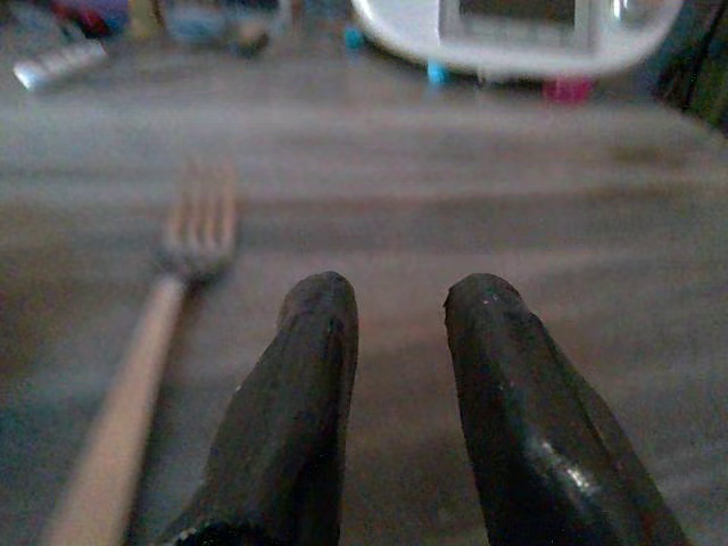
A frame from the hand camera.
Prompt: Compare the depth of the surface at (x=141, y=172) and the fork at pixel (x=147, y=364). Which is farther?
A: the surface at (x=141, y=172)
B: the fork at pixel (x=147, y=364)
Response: A

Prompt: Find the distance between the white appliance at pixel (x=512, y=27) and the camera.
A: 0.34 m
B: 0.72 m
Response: A

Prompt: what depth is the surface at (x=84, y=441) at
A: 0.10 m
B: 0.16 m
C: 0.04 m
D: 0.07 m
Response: A

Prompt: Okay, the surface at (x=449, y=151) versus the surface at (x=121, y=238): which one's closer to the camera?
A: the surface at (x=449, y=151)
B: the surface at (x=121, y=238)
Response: B

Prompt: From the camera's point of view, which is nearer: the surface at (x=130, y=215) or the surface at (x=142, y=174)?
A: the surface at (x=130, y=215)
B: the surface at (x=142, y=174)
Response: A

